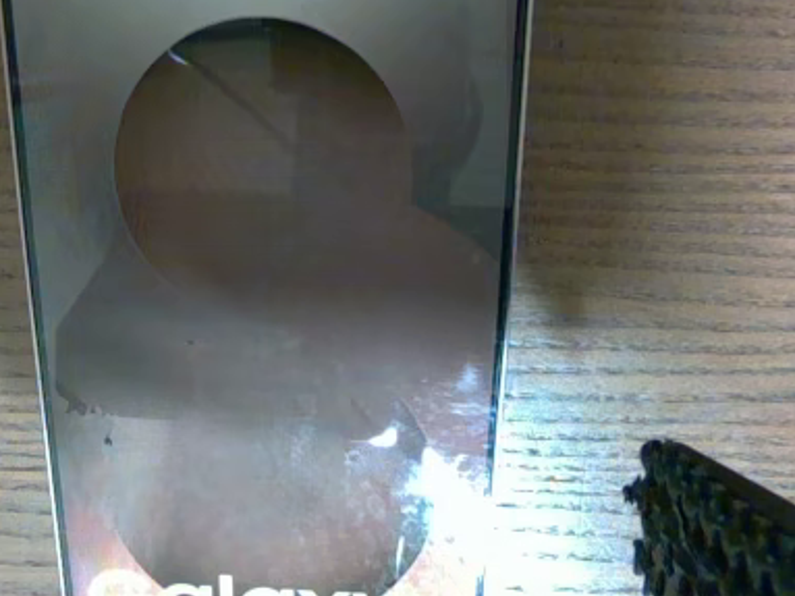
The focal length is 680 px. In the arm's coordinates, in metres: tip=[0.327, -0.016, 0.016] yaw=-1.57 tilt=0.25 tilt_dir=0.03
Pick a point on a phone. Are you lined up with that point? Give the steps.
Phone: at (264, 13)
Spot straight below the gripper: (317, 409)
Offset right in the image ≈ -0.009 m
Offset up in the image ≈ 0.065 m
Image right, in the arm's axes = (cos(yaw), sin(yaw)) = (cos(-1.57), sin(-1.57)) = (0.001, -1.000)
Image up, in the arm's axes = (-sin(yaw), cos(yaw)) = (1.000, 0.001)
Move = offset right * image right + offset up * image up = -0.009 * (0.001, -1.000) + 0.065 * (1.000, 0.001) = (0.065, 0.009) m
New position = tip + move = (0.327, -0.016) + (0.065, 0.009) = (0.392, -0.007) m
Length of the move = sqrt(0.065^2 + 0.009^2) = 0.066 m
Lined up (within 0.02 m)? 0.066 >= 0.02, so no
